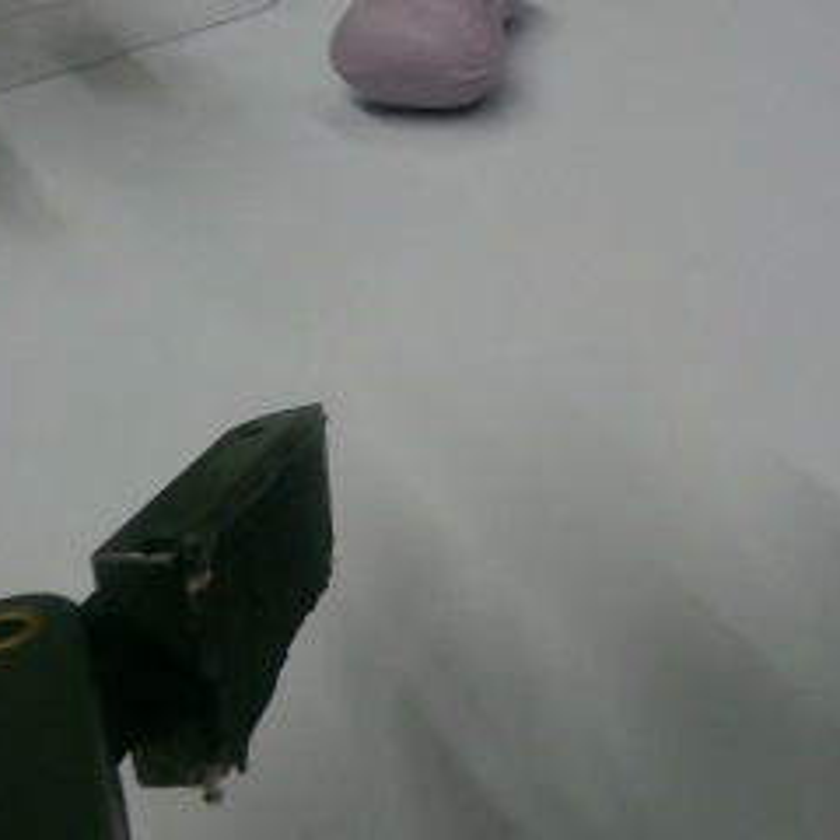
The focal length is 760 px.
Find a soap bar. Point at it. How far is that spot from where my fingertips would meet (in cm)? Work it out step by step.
Where the fingertips would meet: pixel (587, 463), depth ≈ 11.2 cm
Soap bar: pixel (418, 43), depth ≈ 20.7 cm
Ahead = object depth − fingertip depth = 20.7 − 11.2 = 9.5 cm
Right of the fingertips ≈ -3.9 cm
Down from the fingertips ≈ -10.9 cm
Straight-line distance = √(ahead² + right² + down²) = √(9.5² + (-3.9)² + (-10.9)²) = 15.0 cm
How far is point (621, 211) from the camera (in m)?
0.20
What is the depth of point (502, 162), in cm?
21.3
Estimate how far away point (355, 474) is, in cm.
14.5
